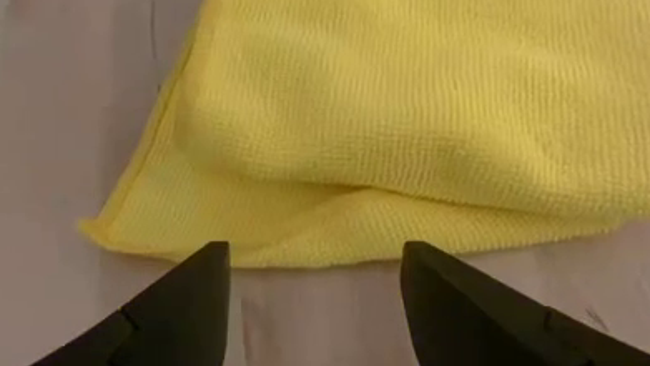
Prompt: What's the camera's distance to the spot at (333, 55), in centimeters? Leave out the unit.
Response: 16.7

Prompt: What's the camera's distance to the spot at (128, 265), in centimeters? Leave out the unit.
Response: 17.2

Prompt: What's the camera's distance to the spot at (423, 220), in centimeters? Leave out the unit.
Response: 16.5

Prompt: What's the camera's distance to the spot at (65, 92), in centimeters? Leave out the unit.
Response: 19.6

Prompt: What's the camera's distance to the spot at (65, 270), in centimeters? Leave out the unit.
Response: 17.0

